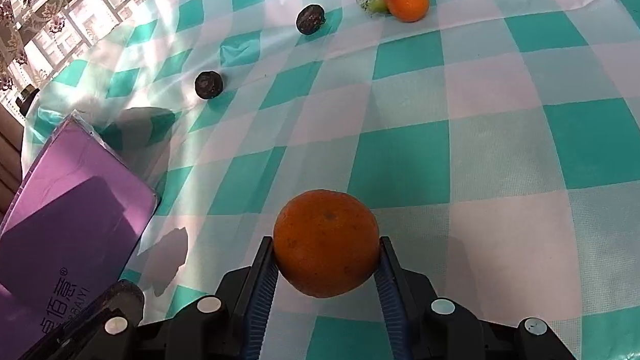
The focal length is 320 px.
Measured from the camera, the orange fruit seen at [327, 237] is 4.0 inches away.
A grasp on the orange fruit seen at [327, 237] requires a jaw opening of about 1.5 inches.
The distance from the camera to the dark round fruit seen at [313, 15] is 13.0 inches.
